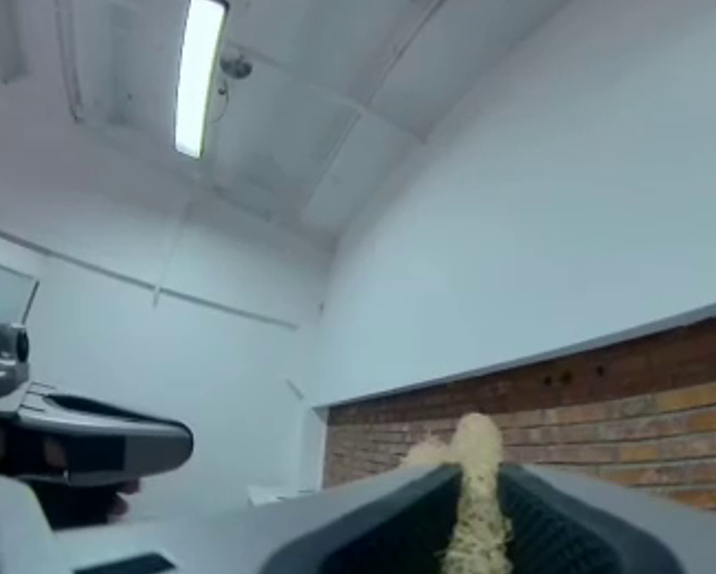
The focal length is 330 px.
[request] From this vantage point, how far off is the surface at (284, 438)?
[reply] Maybe 8.9 feet.
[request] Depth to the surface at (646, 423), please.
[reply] That's 1.8 feet.
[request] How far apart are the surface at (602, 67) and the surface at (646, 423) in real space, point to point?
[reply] Straight line: 3.8 feet.
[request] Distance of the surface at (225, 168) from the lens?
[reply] Looks like 9.6 feet.
